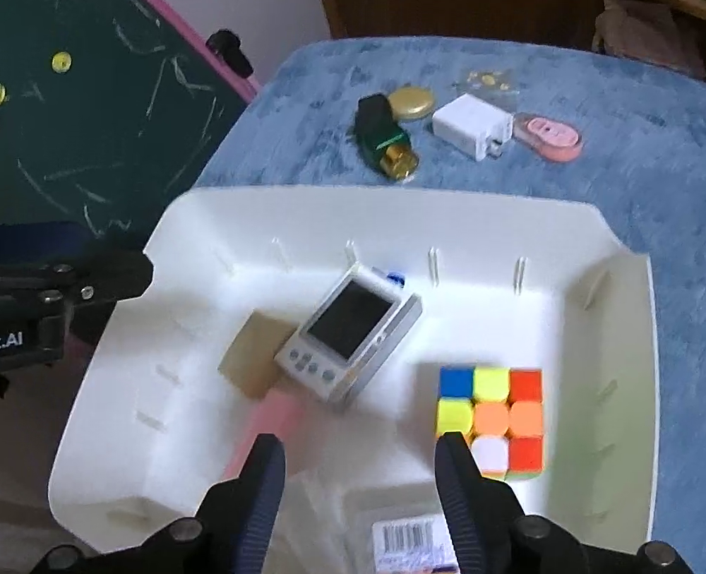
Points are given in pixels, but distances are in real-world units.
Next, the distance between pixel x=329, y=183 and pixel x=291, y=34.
Just about 109.7 cm.
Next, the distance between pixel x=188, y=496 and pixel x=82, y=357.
Just about 30.4 cm.
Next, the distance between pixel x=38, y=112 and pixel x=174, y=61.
Just about 22.9 cm.
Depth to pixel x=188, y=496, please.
Looks like 25.6 cm.
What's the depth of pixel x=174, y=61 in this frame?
About 56.0 cm.
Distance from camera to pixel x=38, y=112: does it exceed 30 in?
no
